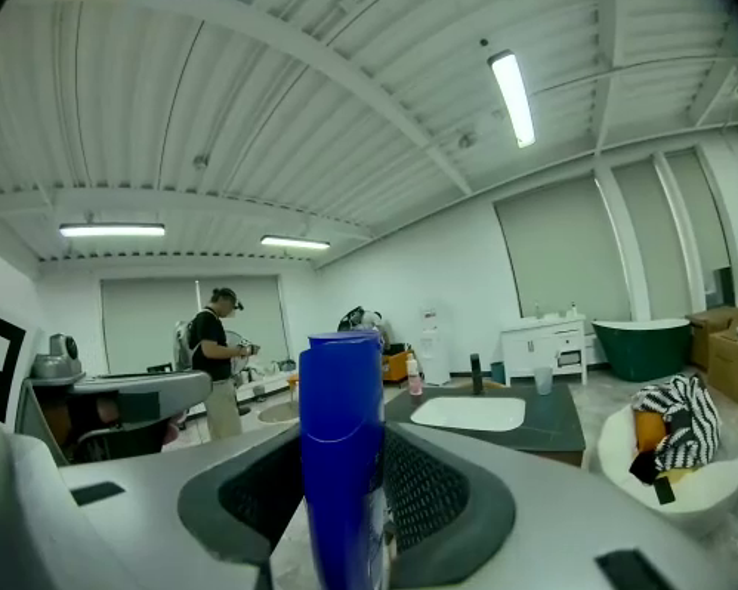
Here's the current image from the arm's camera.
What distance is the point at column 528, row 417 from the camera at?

0.60 m

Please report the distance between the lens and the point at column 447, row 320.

3.46 m

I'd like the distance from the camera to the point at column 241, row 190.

2.18 m

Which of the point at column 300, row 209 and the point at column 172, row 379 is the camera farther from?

the point at column 300, row 209

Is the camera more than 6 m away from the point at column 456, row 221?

no

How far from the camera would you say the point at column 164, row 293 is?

3.05 m

